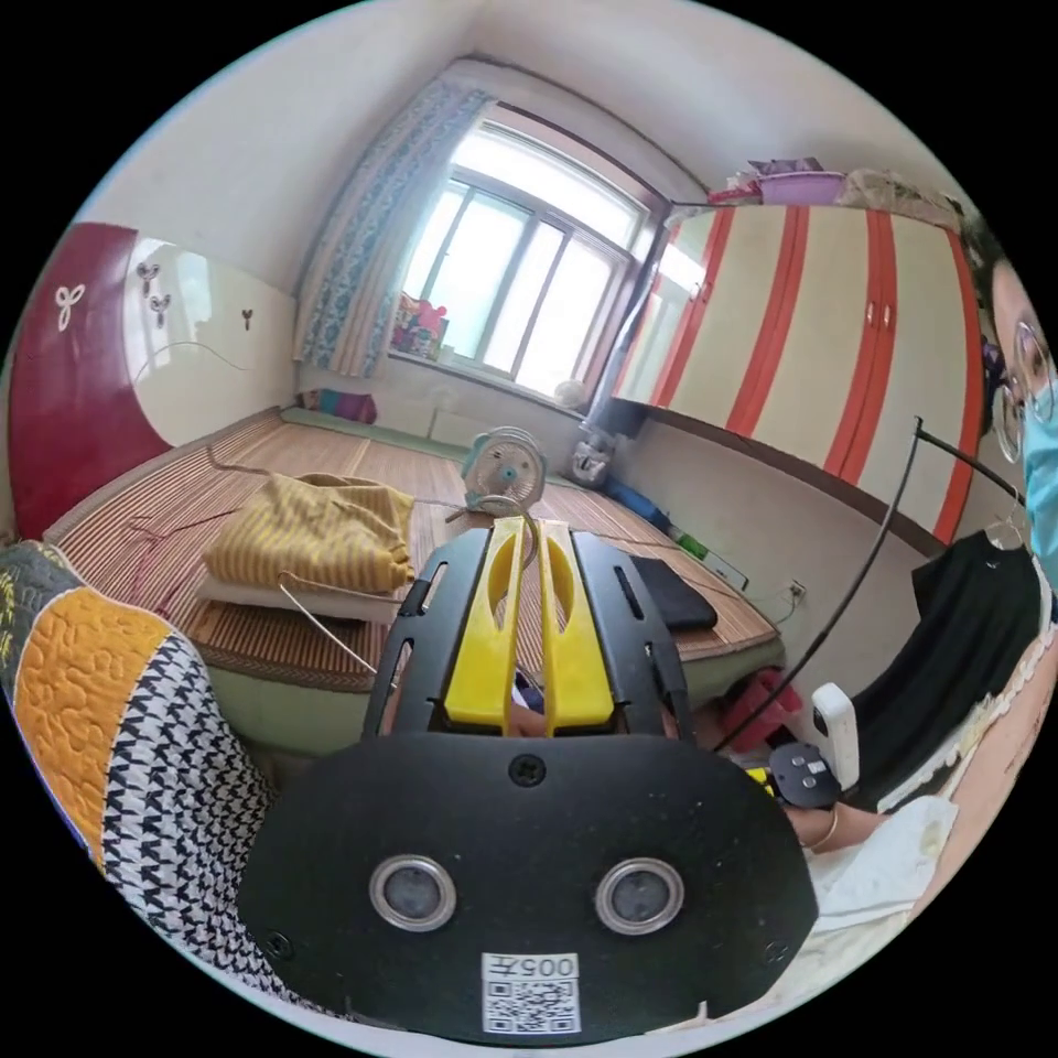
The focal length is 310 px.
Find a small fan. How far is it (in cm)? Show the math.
Location: (505, 461)
Edge pixels: (462, 471), (546, 471)
Size in the image = 546 - 462 = 84 px
Actual size ~ 27.8 cm
Distance from the camera = focal length * actual size / size in the image = 310 * 27.8 / 84 = 102.6 cm
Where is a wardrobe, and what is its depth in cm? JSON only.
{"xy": [773, 314], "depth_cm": 80.9}
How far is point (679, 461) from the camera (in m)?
1.770
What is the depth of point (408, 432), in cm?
166.6
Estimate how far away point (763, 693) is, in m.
0.920
